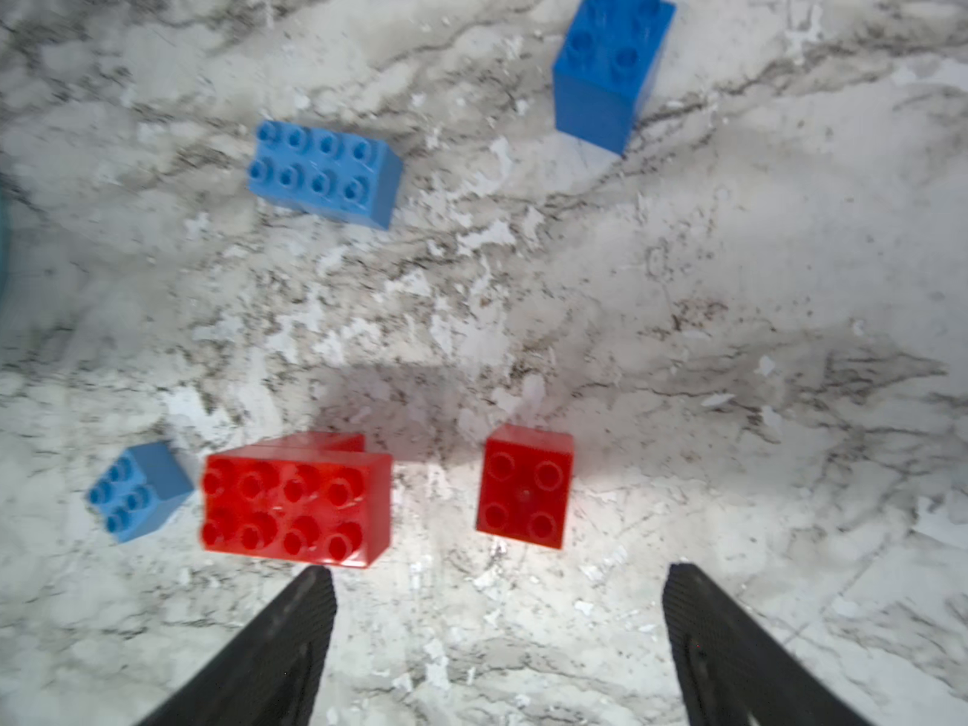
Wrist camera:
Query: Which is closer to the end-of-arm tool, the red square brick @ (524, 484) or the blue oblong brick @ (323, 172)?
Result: The red square brick
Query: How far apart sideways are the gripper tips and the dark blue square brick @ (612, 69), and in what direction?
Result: 40 mm to the right
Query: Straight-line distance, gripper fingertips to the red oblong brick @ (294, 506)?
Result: 77 mm
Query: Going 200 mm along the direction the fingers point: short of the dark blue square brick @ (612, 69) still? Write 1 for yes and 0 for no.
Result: 0
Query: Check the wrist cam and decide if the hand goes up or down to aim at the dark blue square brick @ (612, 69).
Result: Up
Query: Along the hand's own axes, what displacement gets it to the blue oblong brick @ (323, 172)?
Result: 73 mm to the left, then 77 mm up, then 127 mm forward
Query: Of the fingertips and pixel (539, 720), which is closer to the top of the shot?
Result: The fingertips
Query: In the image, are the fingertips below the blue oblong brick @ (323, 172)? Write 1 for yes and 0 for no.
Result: 1
